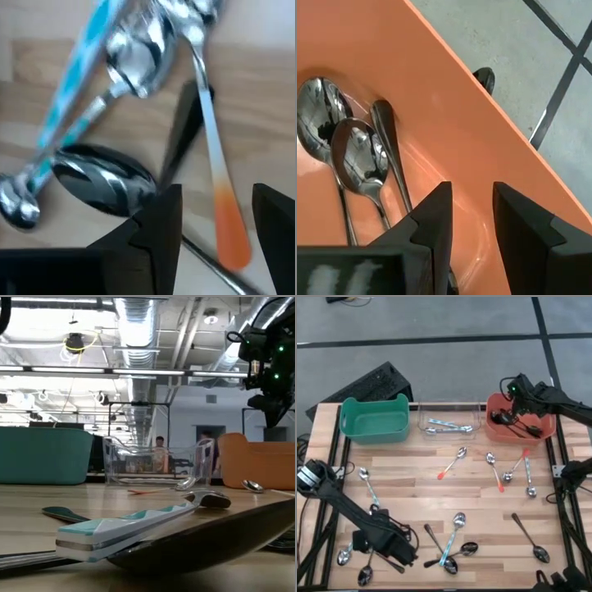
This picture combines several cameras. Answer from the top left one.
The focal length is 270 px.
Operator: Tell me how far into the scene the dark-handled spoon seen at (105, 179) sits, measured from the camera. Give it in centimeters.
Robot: 16.3 centimeters.
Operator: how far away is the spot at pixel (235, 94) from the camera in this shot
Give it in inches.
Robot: 5.6 inches.
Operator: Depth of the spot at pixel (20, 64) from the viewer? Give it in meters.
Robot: 0.195 meters.
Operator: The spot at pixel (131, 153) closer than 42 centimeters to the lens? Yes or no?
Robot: Yes.
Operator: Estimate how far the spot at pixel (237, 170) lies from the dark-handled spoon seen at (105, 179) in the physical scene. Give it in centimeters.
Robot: 7.8 centimeters.
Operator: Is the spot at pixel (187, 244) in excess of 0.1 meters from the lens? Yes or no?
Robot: Yes.
